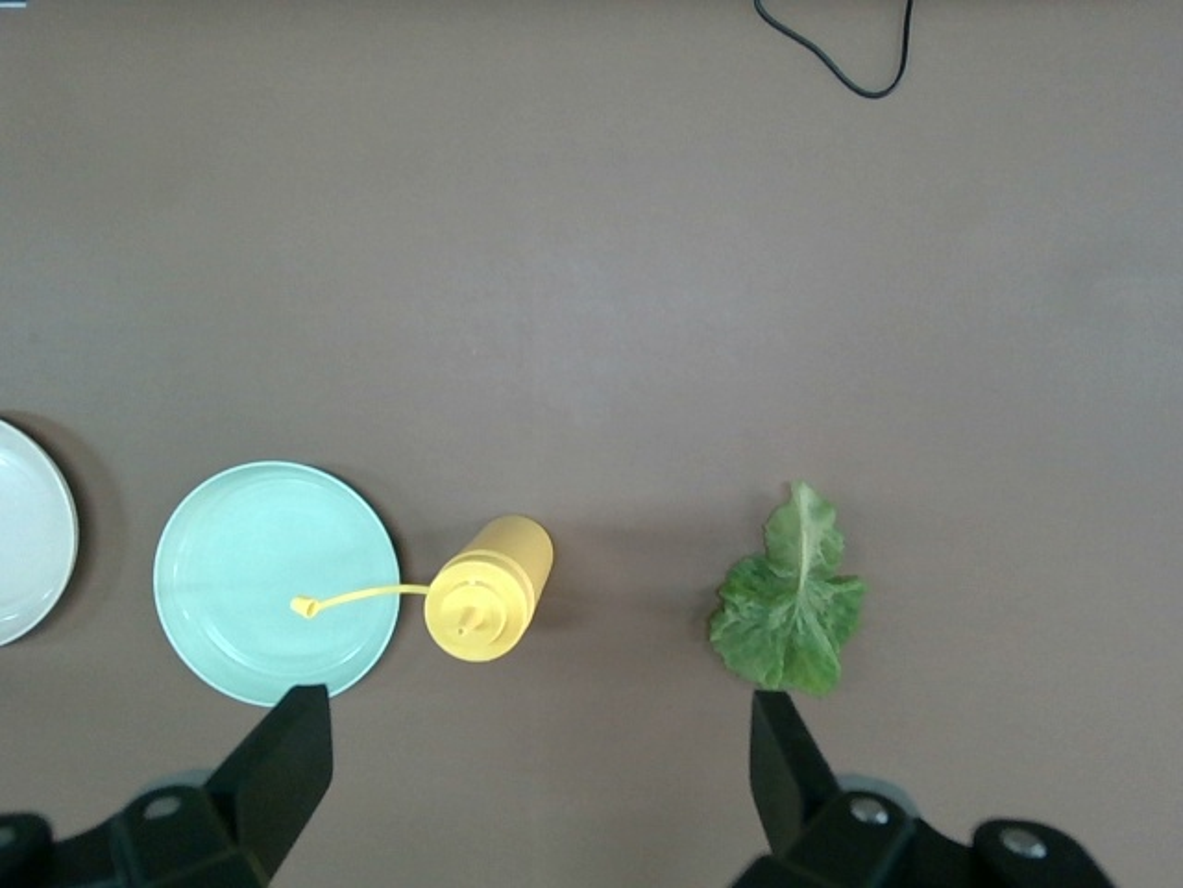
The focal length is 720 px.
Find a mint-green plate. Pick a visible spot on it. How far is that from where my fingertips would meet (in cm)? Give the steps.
Where the fingertips would meet: at (548, 707), depth ≈ 16.4 cm
Mint-green plate: at (272, 531), depth ≈ 57.9 cm
Forward = object depth − fingertip depth = 57.9 − 16.4 = 41.5 cm
Right of the fingertips ≈ -25.2 cm
Down from the fingertips ≈ 0.9 cm
Distance = √(forward² + right² + down²) = √(41.5² + (-25.2)² + 0.9²) = 48.6 cm
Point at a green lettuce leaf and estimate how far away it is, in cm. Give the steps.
Pixel: (782, 624)
Edges: (732, 568), (858, 610)
Span in the image = √((858 − 732)² + (610 − 568)²) = 133 px
Physical span ≈ 10.6 cm
Distance = focal length × physical span / span in the image = 720 × 10.6 / 133 = 57.4 cm
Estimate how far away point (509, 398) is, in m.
0.576
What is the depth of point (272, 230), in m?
0.572
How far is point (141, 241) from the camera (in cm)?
57.4
